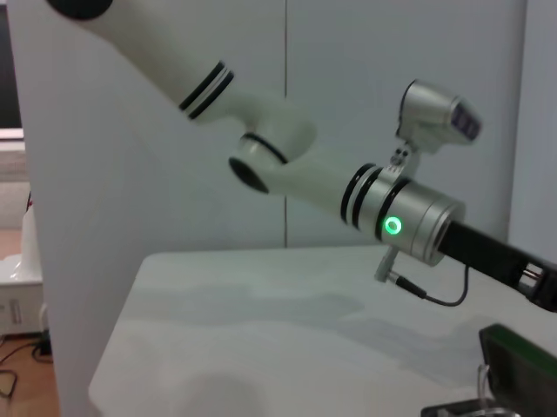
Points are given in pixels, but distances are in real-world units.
Judging from the image, how far is pixel (331, 135) from pixel (204, 82)?
Approximately 0.390 m.
What depth would a depth sensor at the camera report for pixel (204, 82)?
0.457 m.
depth of pixel (122, 268)
0.834 m, roughly.
Depth estimate for pixel (331, 135), please.
I'd estimate 0.820 m.
How far would I have to move to get from pixel (72, 115) to pixel (122, 268) in a straight line?
Estimated: 0.244 m.
How far does pixel (408, 187) lie from the point of view of this shot?
Pixel (408, 187) sits about 0.451 m away.
